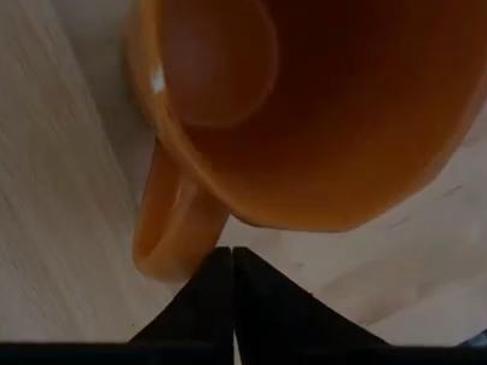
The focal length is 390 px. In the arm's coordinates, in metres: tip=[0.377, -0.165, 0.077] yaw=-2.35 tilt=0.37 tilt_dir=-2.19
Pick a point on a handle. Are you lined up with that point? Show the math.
Handle: at (183, 214)
Where the gripper would land: (183, 222)
Offset right in the image ≈ -0.014 m
Offset up in the image ≈ 0.017 m
Image right, in the arm's axes = (cos(yaw), sin(yaw)) = (cos(-2.35), sin(-2.35)) = (-0.703, -0.711)
Image up, in the arm's axes = (-sin(yaw), cos(yaw)) = (0.711, -0.703)
Move = offset right × image right + offset up × image up = -0.014 × (-0.703, -0.711) + 0.017 × (0.711, -0.703) = (0.022, -0.002) m
Goal = tip + move = (0.377, -0.165) + (0.022, -0.002) = (0.399, -0.167) m
Distance to move = √(0.022² + (-0.002)²) = 0.022 m
Lined up (within 0.02 m)? 0.022 ≥ 0.02, so no
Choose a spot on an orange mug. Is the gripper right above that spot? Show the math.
Orange mug: at (314, 80)
Where the gripper would land: (183, 222)
Offset right in the image ≈ 0.051 m
Offset up in the image ≈ 0.051 m
Image right, in the arm's axes = (cos(yaw), sin(yaw)) = (cos(-2.35), sin(-2.35)) = (-0.703, -0.711)
Image up, in the arm's axes = (-sin(yaw), cos(yaw)) = (0.711, -0.703)
Move = offset right × image right + offset up × image up = 0.051 × (-0.703, -0.711) + 0.051 × (0.711, -0.703) = (0.000, -0.072) m
Goal = tip + move = (0.377, -0.165) + (0.000, -0.072) = (0.377, -0.237) m
Distance to move = √(0.000² + (-0.072)²) = 0.072 m
Lined up (within 0.02 m)? 0.072 ≥ 0.02, so no
